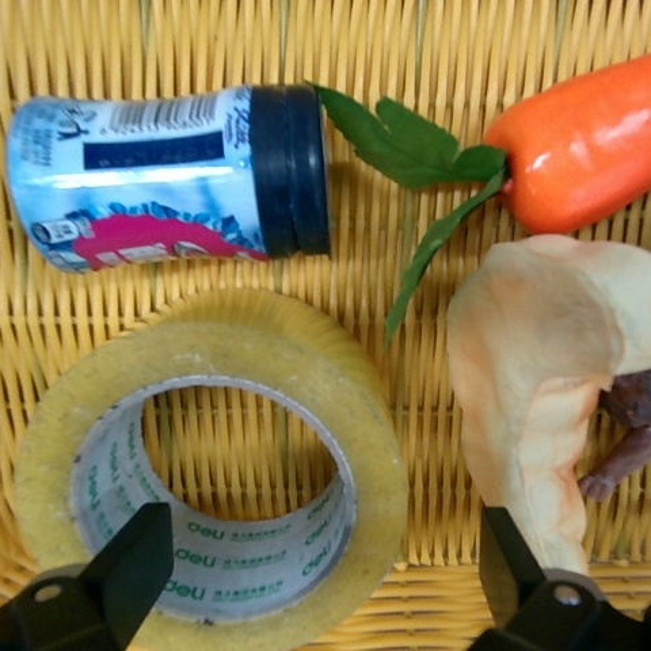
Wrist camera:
For the next grasp on the tape at x=267, y=583, shift left or shift right?
1. right 2. left
Answer: 2
Horizontally speaking, is the carrot at x=589, y=143 right of the tool tip?
1. Yes 2. No
Answer: 1
How far should you strafe to line up with the yellow basket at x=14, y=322?
1. 11.5 centimetres to the left 2. 11.5 centimetres to the right
Answer: 1
